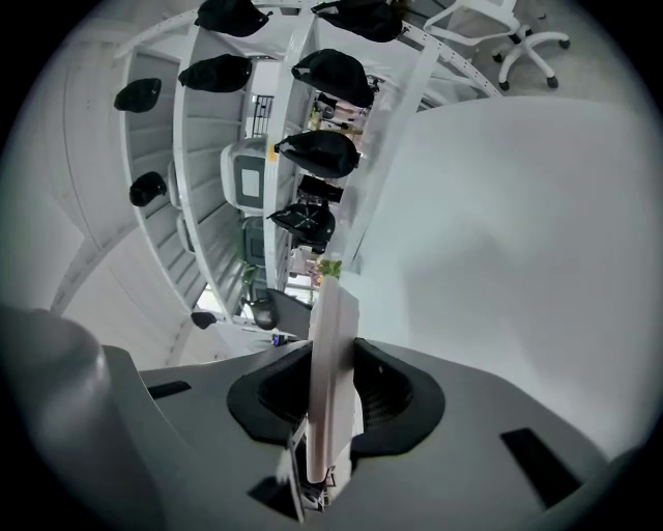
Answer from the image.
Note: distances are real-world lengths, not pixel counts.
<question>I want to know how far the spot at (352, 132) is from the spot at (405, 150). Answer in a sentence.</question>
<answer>The vector from the spot at (352, 132) to the spot at (405, 150) has a length of 191.6cm.</answer>
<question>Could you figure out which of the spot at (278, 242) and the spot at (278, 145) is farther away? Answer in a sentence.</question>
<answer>In terms of distance to the camera, between the spot at (278, 242) and the spot at (278, 145) the larger belongs to the spot at (278, 242).</answer>
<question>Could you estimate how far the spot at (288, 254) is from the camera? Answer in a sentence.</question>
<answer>The depth of the spot at (288, 254) is 147.2cm.</answer>
